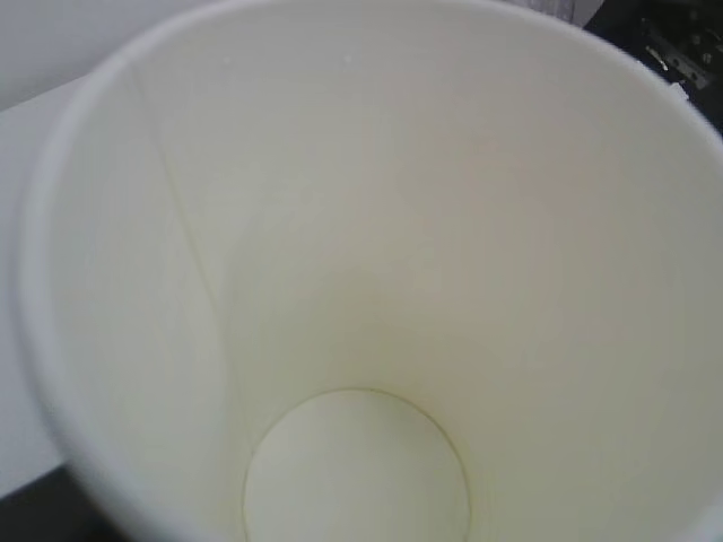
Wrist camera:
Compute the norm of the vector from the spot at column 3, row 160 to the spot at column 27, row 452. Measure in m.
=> 0.236 m
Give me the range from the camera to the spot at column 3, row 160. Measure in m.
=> 0.387 m
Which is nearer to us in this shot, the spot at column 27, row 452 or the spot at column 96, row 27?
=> the spot at column 27, row 452
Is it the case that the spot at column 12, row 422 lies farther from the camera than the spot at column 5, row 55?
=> no
